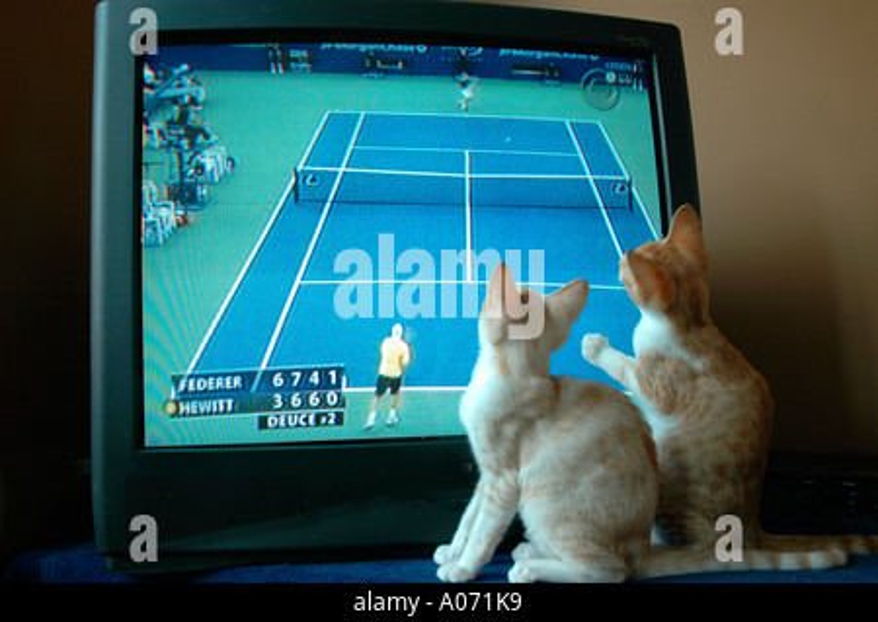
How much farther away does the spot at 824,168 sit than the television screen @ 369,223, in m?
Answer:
0.327m
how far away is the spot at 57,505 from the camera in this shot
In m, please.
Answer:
1.100m
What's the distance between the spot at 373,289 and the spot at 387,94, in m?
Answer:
0.161m
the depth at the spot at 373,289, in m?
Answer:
0.939m
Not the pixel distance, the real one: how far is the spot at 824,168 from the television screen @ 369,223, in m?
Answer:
0.573m
